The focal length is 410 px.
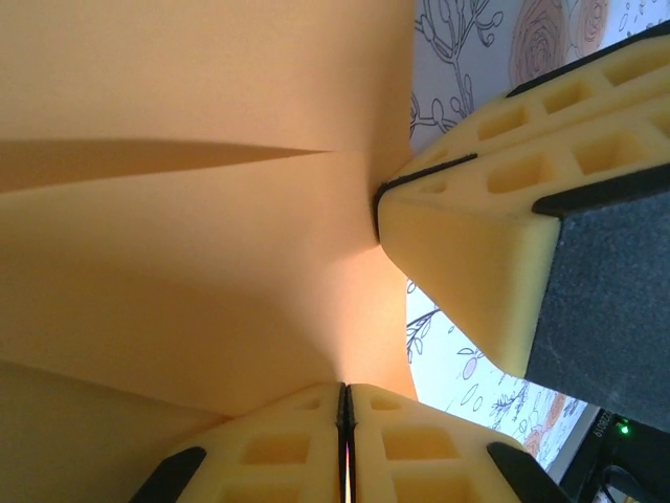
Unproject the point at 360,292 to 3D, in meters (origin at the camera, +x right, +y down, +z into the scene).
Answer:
(0.005, 0.009, 0.091)

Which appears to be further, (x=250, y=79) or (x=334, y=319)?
(x=334, y=319)

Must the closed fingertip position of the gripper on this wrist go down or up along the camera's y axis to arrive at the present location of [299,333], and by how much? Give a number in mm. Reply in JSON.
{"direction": "up", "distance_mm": 18}

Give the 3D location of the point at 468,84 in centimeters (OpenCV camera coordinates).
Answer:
(3.2, -4.2, 10.1)

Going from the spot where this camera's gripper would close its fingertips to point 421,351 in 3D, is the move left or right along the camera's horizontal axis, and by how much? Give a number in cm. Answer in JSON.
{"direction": "right", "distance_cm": 2.2}

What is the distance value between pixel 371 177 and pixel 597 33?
0.13m

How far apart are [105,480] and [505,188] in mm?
80

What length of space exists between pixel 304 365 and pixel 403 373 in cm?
3.9

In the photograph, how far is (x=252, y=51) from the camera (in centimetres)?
6.1

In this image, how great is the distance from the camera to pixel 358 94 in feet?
0.26

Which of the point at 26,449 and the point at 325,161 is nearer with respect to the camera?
the point at 26,449

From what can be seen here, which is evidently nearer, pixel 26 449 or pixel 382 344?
pixel 26 449

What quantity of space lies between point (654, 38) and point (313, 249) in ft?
0.25

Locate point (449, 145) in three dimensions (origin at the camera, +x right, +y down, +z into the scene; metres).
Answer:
(0.024, -0.023, 0.087)

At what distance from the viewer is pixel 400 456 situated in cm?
7.0

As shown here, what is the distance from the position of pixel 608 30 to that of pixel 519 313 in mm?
152

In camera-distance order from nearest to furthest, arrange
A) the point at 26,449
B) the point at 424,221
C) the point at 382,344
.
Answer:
the point at 26,449, the point at 424,221, the point at 382,344

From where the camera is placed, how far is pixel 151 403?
0.06 metres

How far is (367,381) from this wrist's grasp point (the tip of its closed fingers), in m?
0.01

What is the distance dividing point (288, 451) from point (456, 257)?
1.74 inches

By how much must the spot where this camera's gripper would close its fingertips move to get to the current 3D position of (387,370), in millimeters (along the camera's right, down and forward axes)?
(11, -4, 12)

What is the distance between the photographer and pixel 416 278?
0.09 m

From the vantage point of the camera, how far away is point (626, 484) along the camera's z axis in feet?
1.05

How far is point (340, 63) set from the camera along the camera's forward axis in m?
0.07

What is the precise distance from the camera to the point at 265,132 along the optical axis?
6.6cm

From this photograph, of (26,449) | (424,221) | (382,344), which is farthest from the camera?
(382,344)

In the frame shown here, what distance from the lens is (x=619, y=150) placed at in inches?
2.38
